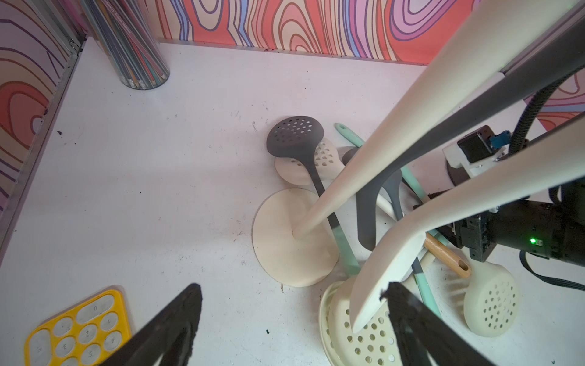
Camera-to-keypad at pixel (79, 326) range? (in centimeters) Return JSON.
=> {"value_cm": 22}
How far off is the grey skimmer at pixel (294, 136) from whoever took this picture? (in centimeters) Return JSON.
=> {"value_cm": 34}
Which sits in front relative to the camera, pixel (117, 64) or pixel (480, 110)? Return JSON.
=> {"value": "pixel (480, 110)"}
Depth reading at pixel (100, 327)? (in centimeters) Return JSON.
=> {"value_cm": 22}
